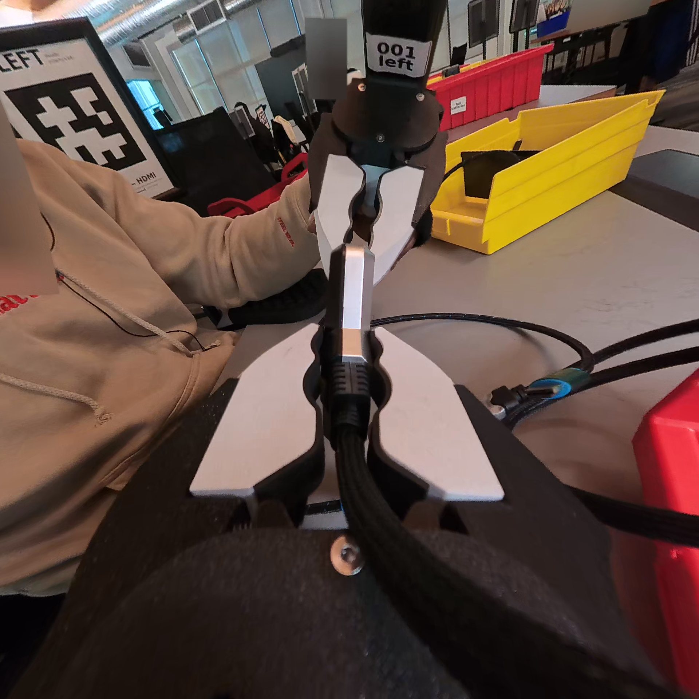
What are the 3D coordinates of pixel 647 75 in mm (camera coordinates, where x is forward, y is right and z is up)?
(2430, 2472, 2270)

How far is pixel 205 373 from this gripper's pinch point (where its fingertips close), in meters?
0.28

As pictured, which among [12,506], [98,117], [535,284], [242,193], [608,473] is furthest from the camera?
[242,193]

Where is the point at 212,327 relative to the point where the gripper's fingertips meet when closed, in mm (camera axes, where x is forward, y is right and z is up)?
(361, -236, 30)

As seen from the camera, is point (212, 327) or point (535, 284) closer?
point (535, 284)

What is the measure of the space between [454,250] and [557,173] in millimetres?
145

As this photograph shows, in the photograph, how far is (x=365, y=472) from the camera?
2.92 inches

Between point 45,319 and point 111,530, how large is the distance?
326 millimetres

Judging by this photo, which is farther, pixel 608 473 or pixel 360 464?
pixel 608 473

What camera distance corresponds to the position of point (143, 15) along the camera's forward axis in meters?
4.48

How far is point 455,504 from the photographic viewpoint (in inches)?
2.44

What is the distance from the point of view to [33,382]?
10.07 inches

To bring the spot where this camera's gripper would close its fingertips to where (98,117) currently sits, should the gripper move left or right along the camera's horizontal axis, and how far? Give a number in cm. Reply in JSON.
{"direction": "left", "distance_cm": 50.7}

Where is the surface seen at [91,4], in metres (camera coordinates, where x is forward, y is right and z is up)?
(3.968, -3.495, 4.672)

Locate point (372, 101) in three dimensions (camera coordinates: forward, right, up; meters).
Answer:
(0.199, 0.016, 0.168)

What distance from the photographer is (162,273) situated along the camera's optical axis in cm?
40.4

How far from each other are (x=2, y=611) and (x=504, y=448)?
504 mm

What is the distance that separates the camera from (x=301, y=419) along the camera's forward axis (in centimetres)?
8.0

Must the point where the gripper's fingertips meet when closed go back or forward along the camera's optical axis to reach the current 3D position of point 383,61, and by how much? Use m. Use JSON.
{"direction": "forward", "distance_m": 0.044}

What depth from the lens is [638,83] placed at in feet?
7.60

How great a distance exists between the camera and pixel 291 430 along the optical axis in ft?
0.25

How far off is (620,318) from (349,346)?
0.28 meters

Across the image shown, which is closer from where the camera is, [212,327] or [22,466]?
[22,466]

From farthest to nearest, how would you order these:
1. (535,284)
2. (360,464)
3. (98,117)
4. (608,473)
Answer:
(98,117), (535,284), (608,473), (360,464)

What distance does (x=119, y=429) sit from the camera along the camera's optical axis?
276mm

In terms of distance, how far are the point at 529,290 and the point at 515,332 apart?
7.3 cm

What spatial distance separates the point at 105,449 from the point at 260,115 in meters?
5.35
